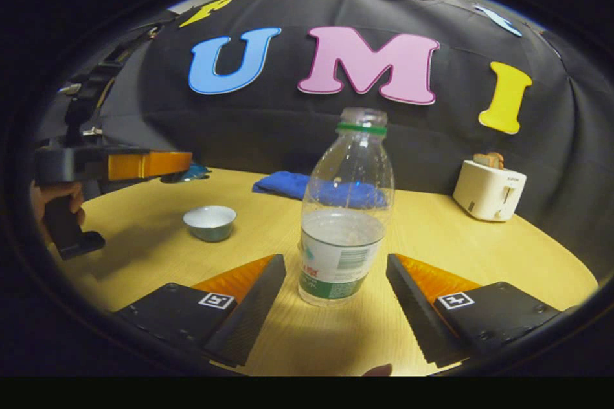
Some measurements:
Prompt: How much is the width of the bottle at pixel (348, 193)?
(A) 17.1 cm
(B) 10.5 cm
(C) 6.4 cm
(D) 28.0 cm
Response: C

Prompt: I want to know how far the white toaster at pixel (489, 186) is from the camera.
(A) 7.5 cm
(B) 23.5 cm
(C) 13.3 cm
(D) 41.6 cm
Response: D

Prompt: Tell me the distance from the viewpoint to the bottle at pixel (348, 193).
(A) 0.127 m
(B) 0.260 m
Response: A

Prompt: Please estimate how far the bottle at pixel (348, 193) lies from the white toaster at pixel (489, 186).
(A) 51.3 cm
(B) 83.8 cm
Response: A

